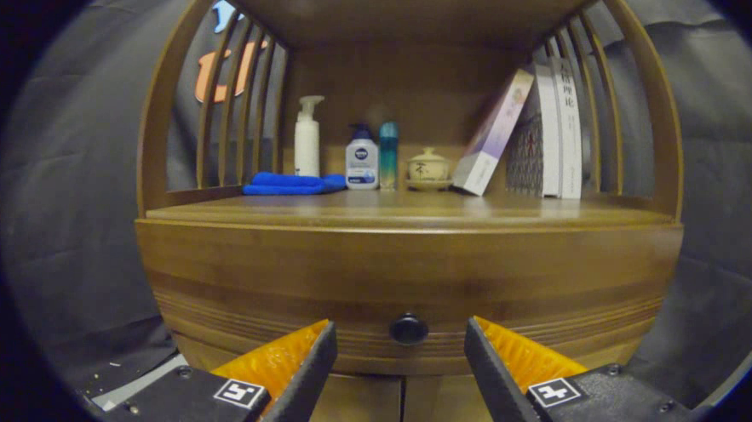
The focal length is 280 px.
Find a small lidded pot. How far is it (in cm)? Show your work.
Position in the image: (428, 168)
Endpoints: (407, 168), (450, 170)
Size in the image = sqrt((450 - 407)**2 + (170 - 168)**2) = 43 px
Actual size ~ 7.3 cm
Depth = focal length * actual size / size in the image = 280 * 7.3 / 43 = 47.5 cm
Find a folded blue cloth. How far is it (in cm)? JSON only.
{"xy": [294, 183], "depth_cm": 38.9}
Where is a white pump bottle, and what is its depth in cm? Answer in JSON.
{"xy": [307, 136], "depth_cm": 44.3}
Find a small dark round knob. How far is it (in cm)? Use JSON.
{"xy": [409, 327], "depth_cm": 17.6}
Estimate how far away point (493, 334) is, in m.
0.12
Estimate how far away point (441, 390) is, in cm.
19.5
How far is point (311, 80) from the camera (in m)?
0.49
